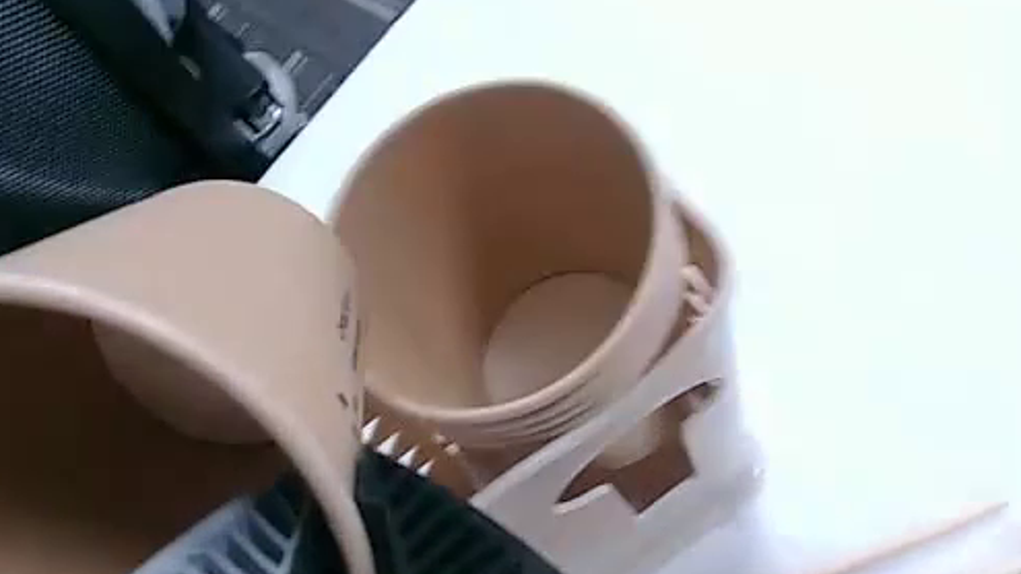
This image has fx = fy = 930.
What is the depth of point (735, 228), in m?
0.355
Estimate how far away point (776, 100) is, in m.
0.369
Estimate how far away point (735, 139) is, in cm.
36.9
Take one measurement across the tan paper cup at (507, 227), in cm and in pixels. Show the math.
Physical size ≈ 7.6 cm
Edge pixels: (478, 87), (550, 436)
Size in pixels = sqrt((550 - 478)^2 + (436 - 87)^2) = 356 px
